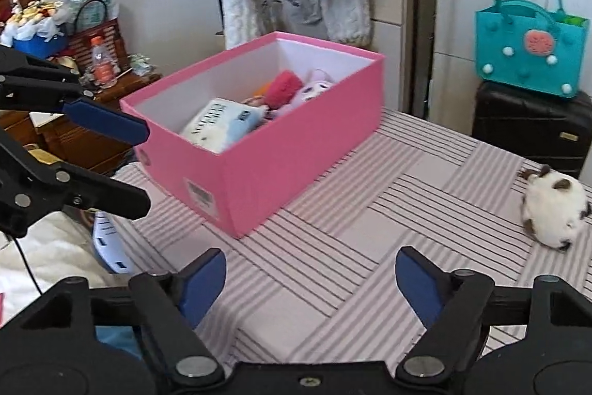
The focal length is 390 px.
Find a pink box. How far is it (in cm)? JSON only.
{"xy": [243, 184], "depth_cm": 36.3}
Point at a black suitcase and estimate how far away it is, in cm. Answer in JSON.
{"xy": [550, 131], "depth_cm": 86.0}
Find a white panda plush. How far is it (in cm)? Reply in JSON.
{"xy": [556, 206], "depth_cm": 32.4}
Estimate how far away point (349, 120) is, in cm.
47.5
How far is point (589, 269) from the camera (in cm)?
32.0
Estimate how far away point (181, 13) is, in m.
1.521
